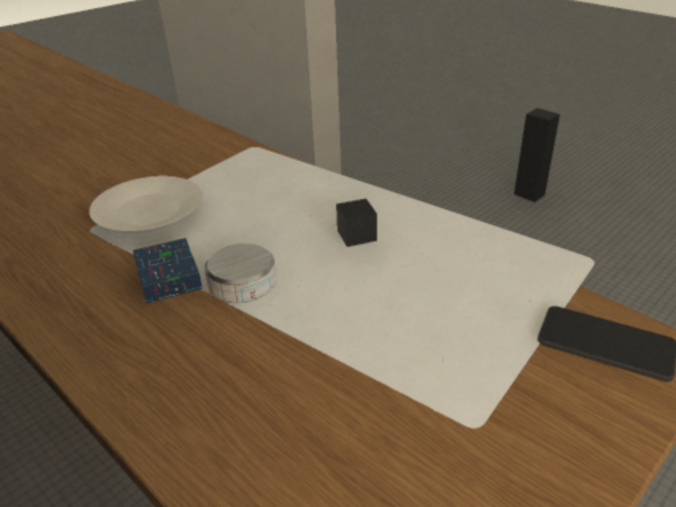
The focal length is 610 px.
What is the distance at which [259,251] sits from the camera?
2.513 ft

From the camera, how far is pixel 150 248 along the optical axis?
79.6 centimetres

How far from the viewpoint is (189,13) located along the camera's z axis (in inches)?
85.61

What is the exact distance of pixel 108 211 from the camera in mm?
910

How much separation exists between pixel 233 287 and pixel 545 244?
42.1 centimetres

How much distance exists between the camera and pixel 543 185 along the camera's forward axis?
223.5 cm

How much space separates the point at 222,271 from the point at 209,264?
0.023 metres

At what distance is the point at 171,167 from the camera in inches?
41.08

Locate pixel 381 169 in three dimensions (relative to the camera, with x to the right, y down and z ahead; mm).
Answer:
(181, -348, 2505)

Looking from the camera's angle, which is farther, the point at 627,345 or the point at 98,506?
the point at 98,506

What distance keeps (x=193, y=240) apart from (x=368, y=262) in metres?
0.249

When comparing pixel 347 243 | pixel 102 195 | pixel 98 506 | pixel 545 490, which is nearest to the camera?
pixel 545 490

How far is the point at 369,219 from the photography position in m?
0.815

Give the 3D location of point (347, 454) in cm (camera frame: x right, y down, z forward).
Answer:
(0.8, 18.4, 55.3)

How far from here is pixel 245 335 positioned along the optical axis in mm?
692

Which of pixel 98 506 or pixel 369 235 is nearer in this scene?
pixel 369 235

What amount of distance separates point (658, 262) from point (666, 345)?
1446 mm
